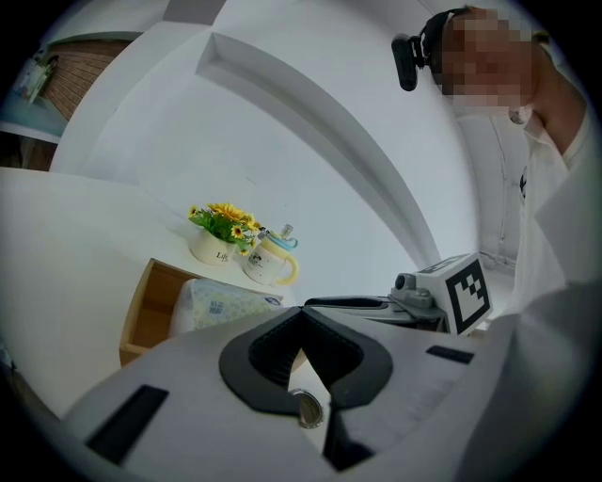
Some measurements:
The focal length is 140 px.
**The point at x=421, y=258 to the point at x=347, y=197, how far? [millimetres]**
993 millimetres

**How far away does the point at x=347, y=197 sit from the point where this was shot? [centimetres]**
68.0 centimetres

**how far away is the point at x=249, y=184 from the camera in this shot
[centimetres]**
53.6 centimetres

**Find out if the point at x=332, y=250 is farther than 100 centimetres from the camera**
no

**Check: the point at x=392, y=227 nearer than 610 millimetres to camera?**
no

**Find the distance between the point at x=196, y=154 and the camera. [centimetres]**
44.3 centimetres

